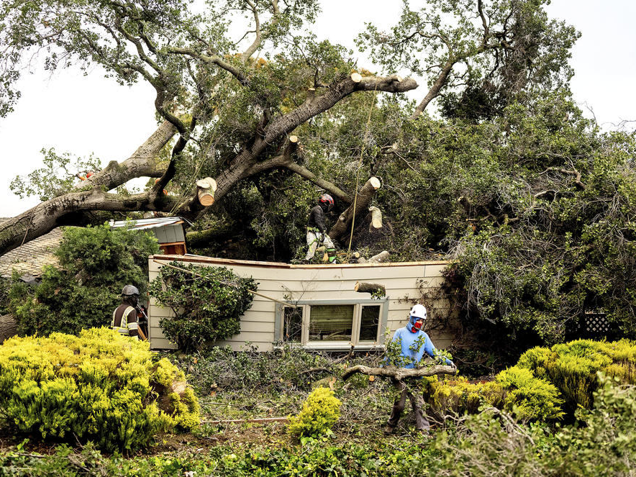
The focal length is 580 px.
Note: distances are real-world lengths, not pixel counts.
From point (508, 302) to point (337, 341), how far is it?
11.2ft

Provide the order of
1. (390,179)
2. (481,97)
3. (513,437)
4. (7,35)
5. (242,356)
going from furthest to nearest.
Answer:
(481,97), (390,179), (7,35), (242,356), (513,437)

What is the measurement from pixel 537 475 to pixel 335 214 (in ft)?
40.8

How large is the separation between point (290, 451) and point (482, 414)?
234cm

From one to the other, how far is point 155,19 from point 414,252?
831 cm

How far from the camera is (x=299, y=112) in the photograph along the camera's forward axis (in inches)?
570

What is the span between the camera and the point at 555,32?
62.4 feet

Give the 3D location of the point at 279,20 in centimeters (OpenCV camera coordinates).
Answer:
(-99, -561, 1485)

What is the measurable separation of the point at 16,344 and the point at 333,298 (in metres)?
5.89

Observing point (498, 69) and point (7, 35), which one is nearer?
point (7, 35)

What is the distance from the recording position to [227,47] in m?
14.6

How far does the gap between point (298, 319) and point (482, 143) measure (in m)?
6.81

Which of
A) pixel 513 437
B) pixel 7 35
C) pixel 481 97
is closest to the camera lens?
pixel 513 437

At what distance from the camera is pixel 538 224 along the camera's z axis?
39.2ft

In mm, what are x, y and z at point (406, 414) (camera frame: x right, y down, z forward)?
(1216, 2422, 7963)

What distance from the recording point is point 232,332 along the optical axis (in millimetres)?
11203

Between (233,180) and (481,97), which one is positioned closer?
(233,180)

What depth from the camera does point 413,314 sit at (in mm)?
8069

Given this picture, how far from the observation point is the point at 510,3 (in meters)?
18.7

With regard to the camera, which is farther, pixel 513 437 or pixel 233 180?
pixel 233 180

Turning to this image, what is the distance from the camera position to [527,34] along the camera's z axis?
743 inches

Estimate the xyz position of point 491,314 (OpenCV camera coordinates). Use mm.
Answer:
(3340, 1458, 11150)

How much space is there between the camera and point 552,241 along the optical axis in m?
11.5
